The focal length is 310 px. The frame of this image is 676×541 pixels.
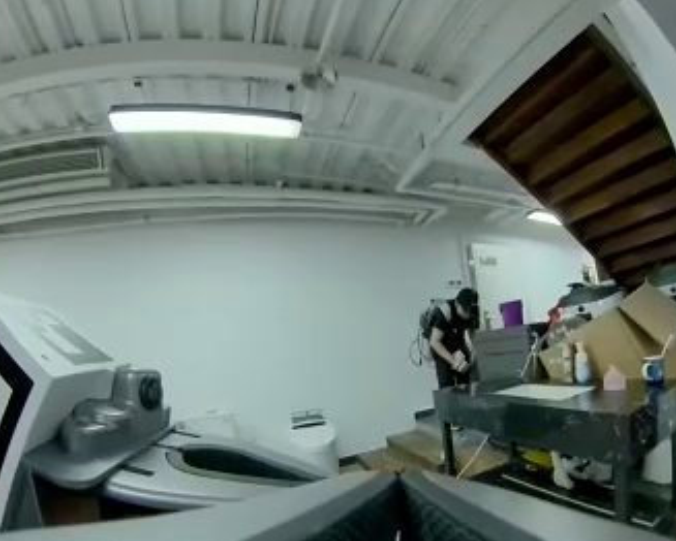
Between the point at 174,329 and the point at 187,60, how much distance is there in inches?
83.40

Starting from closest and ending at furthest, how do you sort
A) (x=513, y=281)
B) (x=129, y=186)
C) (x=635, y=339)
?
(x=635, y=339)
(x=129, y=186)
(x=513, y=281)

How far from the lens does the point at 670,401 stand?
566 millimetres

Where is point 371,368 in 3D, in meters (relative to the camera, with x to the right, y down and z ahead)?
(0.317, 0.990, 3.039)

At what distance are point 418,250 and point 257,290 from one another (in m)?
1.863

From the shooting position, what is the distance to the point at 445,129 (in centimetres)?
222.3

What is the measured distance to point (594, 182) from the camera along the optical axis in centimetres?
204.2

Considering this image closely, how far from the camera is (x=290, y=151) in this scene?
2.897m

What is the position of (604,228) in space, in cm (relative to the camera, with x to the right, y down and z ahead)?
(248.9, -50.0, 231.9)

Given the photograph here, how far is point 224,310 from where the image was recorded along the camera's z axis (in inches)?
114.34

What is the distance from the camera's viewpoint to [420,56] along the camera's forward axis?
189.8 centimetres

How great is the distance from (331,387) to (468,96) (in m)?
2.700

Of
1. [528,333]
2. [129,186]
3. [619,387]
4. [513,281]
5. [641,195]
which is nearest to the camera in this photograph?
[619,387]

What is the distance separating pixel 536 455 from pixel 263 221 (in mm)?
3067

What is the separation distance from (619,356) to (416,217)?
9.426 ft

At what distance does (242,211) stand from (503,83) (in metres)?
2.455

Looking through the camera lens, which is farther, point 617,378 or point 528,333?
point 528,333

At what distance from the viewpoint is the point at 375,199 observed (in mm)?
3137

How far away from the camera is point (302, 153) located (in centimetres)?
294.0

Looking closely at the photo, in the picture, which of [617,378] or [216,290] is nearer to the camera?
[617,378]

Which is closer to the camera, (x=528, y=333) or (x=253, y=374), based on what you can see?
(x=528, y=333)

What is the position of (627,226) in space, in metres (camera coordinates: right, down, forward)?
(2.582, -0.514, 2.113)

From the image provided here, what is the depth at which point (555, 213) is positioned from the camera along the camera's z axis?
251.3 centimetres
